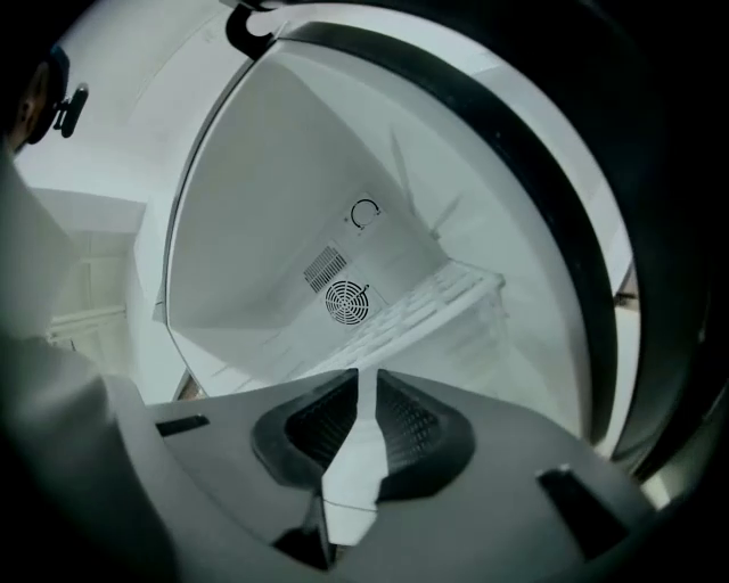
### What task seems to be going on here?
The gripper seems to be reaching into an open, nearly empty white cabinet that looks like a fridge or freezer.

### Going by depth from the camera, is the surface at 224,195 the nearer one relative to the surface at 226,162?
no

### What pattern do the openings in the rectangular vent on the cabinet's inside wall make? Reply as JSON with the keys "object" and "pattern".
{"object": "rectangular vent", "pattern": "parallel slits"}

### I want the one farther from the camera, the surface at 379,276 or the surface at 261,232. Reply in plain English.
the surface at 379,276

### distance from camera to the round fan grille at 345,302? Reply in plain English.
Looks like 0.291 meters.

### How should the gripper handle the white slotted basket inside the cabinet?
Grip its rim gently and keep it level

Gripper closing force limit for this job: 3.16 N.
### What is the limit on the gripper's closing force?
3.16 N

